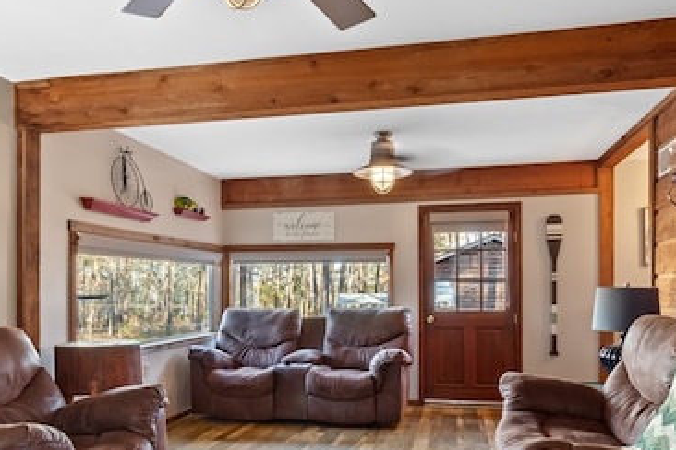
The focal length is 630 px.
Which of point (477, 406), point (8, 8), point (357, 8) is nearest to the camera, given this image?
point (357, 8)

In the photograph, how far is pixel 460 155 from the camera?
5.94 metres

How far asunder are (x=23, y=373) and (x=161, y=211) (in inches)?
105

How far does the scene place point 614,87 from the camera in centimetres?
313

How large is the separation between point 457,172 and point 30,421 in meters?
4.72

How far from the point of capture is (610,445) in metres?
2.95

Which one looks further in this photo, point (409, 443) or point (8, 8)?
point (409, 443)

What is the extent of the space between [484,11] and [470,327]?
414 centimetres

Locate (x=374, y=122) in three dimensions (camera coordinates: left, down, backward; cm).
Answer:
(-26, -74, -477)

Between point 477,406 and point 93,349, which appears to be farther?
point 477,406

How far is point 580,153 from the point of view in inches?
236

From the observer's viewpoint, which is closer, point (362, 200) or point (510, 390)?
point (510, 390)

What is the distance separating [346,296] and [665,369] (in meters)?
4.23

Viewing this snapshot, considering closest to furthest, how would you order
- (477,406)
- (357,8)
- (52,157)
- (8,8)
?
(357,8) → (8,8) → (52,157) → (477,406)

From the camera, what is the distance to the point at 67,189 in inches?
167

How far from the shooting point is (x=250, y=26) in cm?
300

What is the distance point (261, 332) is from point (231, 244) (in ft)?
4.42

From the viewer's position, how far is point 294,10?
2.83 meters

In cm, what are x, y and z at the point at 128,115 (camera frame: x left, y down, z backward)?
(120, -62, -363)

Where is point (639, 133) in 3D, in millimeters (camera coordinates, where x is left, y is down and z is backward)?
(-2284, -678, -4976)

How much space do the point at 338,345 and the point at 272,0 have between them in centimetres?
381

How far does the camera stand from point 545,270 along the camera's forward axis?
6375 mm

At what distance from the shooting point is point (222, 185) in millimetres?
7034
